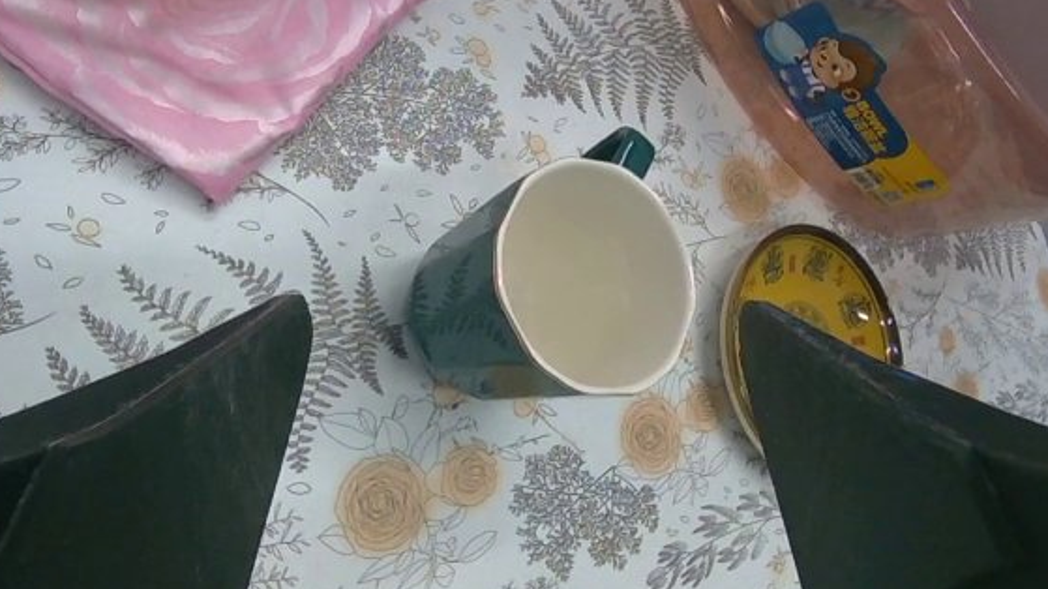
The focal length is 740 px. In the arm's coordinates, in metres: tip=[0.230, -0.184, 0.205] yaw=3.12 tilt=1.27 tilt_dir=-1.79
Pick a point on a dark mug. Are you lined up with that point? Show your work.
Dark mug: at (570, 248)
Where the gripper would land if lowered straight down: (287, 400)
Gap right in the image ≈ 0.083 m
Gap up in the image ≈ 0.056 m
Image right, in the arm's axes = (cos(yaw), sin(yaw)) = (cos(3.12), sin(3.12)) = (-1.000, 0.022)
Image up, in the arm's axes = (-sin(yaw), cos(yaw)) = (-0.022, -1.000)
Move = gap right × image right + gap up × image up = 0.083 × (-1.000, 0.022) + 0.056 × (-0.022, -1.000) = (-0.084, -0.054) m
Goal = tip + move = (0.230, -0.184) + (-0.084, -0.054) = (0.146, -0.238) m
Length of the move = √((-0.084)² + (-0.054)²) = 0.100 m
Lined up (within 0.02 m)? 0.100 ≥ 0.02, so no
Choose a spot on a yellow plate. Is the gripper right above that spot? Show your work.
Yellow plate: at (803, 269)
Where the gripper would land if lowered straight down: (287, 400)
Gap right in the image ≈ 0.299 m
Gap up in the image ≈ 0.095 m
Image right, in the arm's axes = (cos(yaw), sin(yaw)) = (cos(3.12), sin(3.12)) = (-1.000, 0.022)
Image up, in the arm's axes = (-sin(yaw), cos(yaw)) = (-0.022, -1.000)
Move = gap right × image right + gap up × image up = 0.299 × (-1.000, 0.022) + 0.095 × (-0.022, -1.000) = (-0.301, -0.088) m
Goal = tip + move = (0.230, -0.184) + (-0.301, -0.088) = (-0.071, -0.272) m
Length of the move = √((-0.301)² + (-0.088)²) = 0.314 m
Lined up (within 0.02 m)? 0.314 ≥ 0.02, so no
